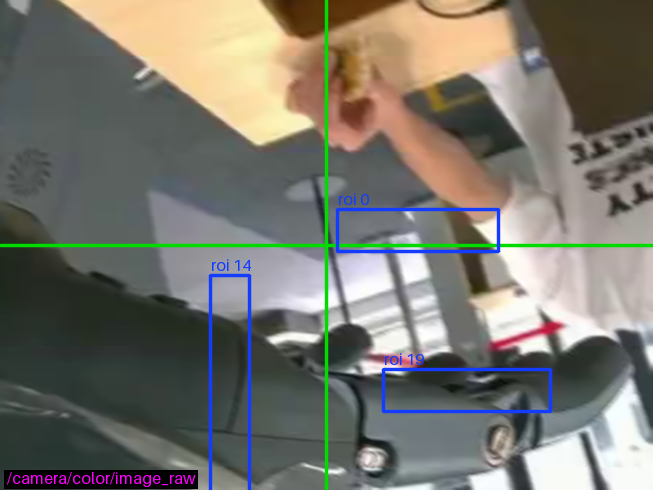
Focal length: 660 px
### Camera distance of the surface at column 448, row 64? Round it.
Roughly 0.7 m from the viewpoint.

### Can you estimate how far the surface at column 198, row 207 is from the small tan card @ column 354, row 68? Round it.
2.5 m

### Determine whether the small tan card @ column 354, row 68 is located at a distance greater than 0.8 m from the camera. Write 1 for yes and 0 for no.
0

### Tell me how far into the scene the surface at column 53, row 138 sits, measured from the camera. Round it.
Around 1.3 m.

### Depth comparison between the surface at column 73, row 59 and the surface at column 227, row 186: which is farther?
It's the surface at column 227, row 186.

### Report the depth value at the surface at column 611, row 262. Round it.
Roughly 0.9 m.

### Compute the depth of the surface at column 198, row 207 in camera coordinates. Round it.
I'd estimate 3.0 m.

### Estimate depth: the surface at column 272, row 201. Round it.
That's 3.1 m.

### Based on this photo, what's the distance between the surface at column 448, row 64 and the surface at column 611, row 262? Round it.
roughly 0.4 m

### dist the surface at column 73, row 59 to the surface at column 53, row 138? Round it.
About 0.2 m apart.

